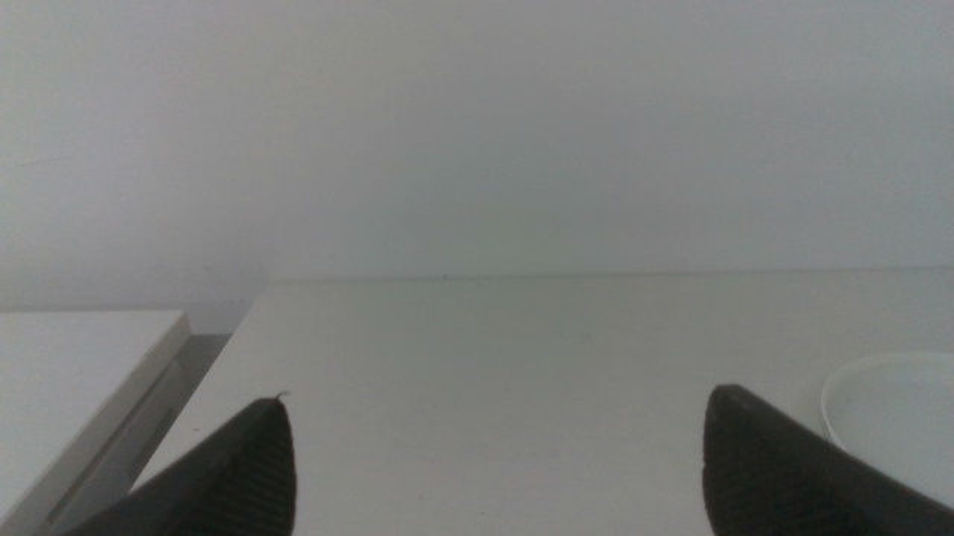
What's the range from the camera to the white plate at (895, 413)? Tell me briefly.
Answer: Maybe 44 cm.
